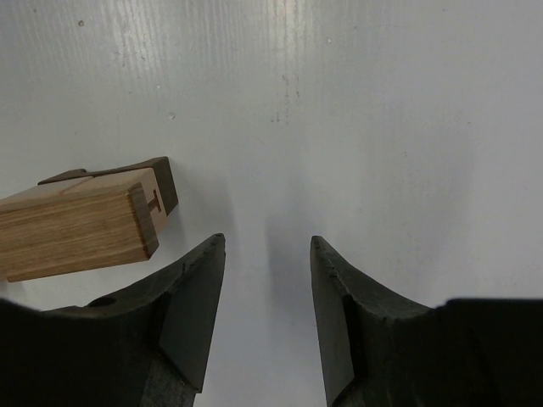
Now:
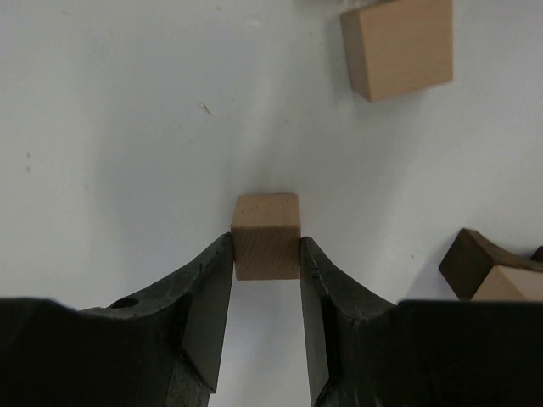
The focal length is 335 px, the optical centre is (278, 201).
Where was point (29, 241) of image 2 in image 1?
out of view
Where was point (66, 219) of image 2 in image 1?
out of view
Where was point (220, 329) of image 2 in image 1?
on the gripper
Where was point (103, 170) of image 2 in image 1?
out of view
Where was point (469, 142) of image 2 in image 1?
[5, 98]
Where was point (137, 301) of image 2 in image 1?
on the gripper
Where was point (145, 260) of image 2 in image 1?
out of view
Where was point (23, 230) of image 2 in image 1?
out of view
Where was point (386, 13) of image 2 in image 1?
out of view
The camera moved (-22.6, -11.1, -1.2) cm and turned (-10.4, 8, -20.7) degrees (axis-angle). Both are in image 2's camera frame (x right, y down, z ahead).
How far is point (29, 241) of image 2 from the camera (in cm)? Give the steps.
In image 1: out of view, so can't triangulate
Depth by eye ≈ 17.9 cm
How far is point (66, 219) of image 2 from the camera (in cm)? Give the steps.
In image 1: out of view, so can't triangulate
Depth by eye ≈ 17.2 cm
